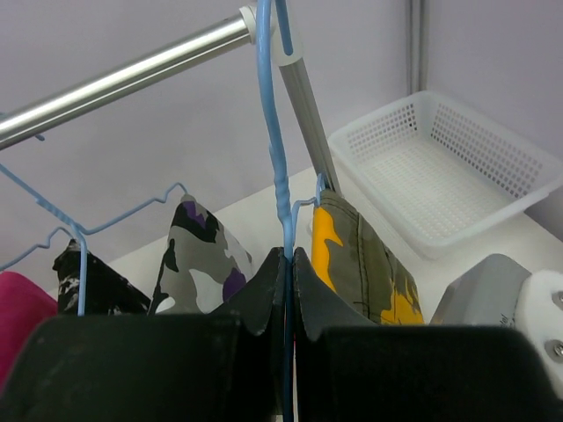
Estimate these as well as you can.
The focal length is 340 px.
**Question:** distance from camera to the yellow-olive camouflage trousers at (x=360, y=259)?
**Answer:** Around 32.2 cm.

**Question:** Checking: how far is the rail at (x=132, y=78) from my camera right now?
**Answer:** Around 23.2 cm.

**Question:** Given point (x=471, y=215) and point (x=64, y=22), return the one farther from the camera.
**Answer:** Point (x=471, y=215).

